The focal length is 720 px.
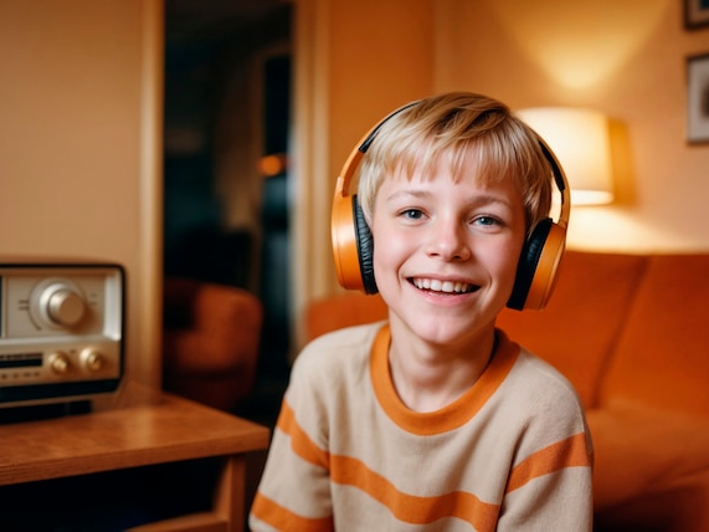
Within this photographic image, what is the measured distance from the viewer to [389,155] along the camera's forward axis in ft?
2.77

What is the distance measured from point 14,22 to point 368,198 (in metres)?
1.20

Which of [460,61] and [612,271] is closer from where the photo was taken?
[612,271]

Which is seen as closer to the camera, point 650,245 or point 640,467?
point 640,467

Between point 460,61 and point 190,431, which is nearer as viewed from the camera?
point 190,431

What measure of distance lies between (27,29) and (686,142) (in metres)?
1.68

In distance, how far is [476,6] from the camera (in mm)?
2504

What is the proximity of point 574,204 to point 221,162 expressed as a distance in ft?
3.38

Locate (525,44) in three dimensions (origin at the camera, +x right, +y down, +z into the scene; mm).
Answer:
(560, -724, 2333)

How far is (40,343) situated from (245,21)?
1.36 meters

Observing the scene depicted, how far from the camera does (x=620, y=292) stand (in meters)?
1.63

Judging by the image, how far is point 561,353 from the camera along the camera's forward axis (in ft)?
5.27

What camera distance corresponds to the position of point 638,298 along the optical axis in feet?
5.22

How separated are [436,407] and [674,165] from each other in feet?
4.54

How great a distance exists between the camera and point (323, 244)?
7.50ft

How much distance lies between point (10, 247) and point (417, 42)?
1.52 m

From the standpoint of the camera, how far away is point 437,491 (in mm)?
844

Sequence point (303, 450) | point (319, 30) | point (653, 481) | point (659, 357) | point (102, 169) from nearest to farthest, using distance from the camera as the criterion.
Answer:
point (303, 450) → point (653, 481) → point (659, 357) → point (102, 169) → point (319, 30)

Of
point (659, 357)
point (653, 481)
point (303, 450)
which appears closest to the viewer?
point (303, 450)

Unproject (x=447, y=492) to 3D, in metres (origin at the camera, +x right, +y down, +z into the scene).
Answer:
(0.11, 0.27, 0.85)

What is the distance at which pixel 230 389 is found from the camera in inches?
76.8

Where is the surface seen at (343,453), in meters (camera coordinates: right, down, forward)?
(-0.01, 0.24, 0.91)

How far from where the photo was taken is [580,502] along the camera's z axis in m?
0.78
